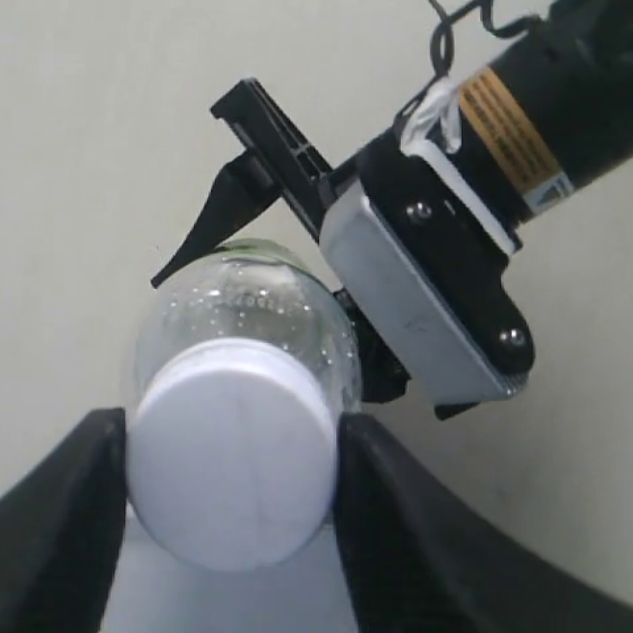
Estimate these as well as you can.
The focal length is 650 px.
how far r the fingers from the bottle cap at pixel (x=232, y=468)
approx. 0.8 in

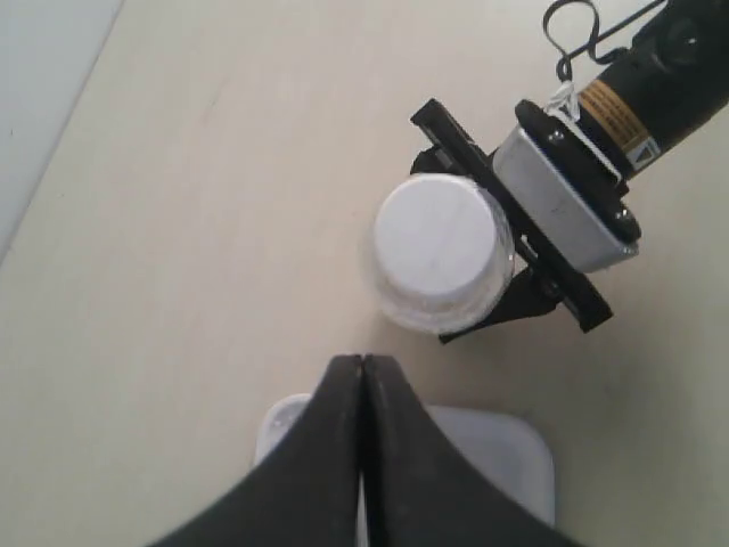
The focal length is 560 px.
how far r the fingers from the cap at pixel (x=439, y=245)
approx. 3.1 in

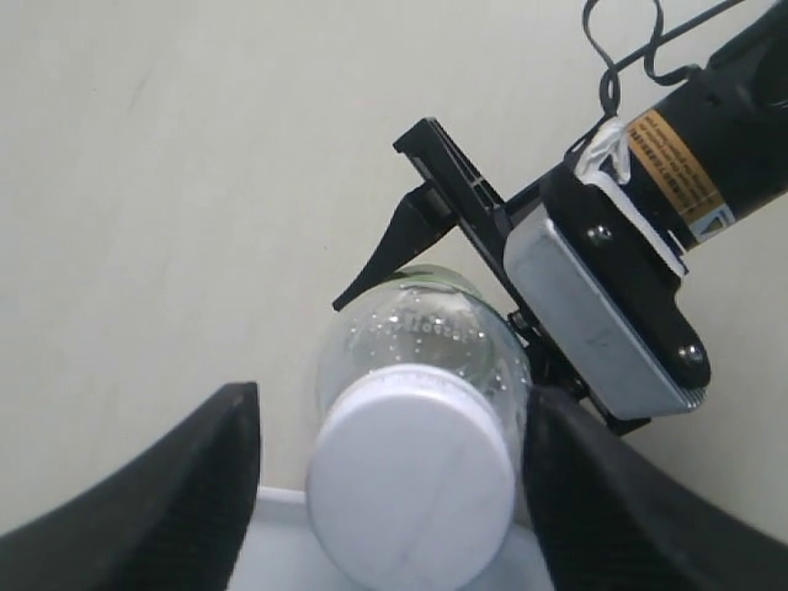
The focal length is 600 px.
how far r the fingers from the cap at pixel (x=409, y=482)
approx. 0.4 in

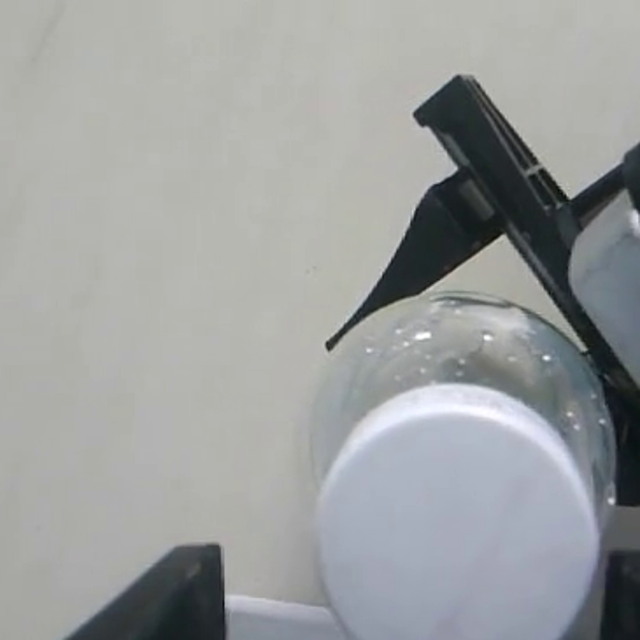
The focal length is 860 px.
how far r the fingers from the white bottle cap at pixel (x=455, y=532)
approx. 0.5 in

